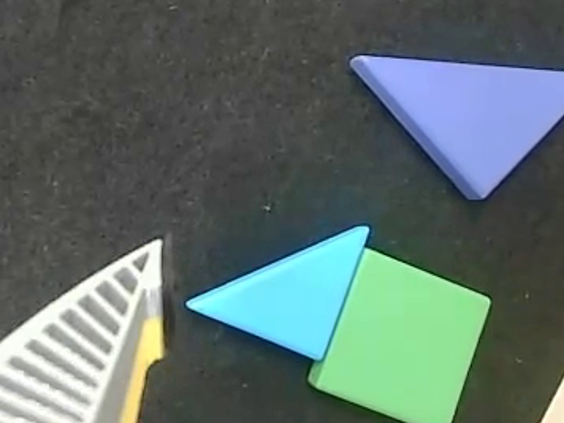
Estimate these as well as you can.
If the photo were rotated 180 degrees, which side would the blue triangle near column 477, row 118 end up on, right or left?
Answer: left
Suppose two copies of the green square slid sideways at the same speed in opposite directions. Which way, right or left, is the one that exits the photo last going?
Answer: left
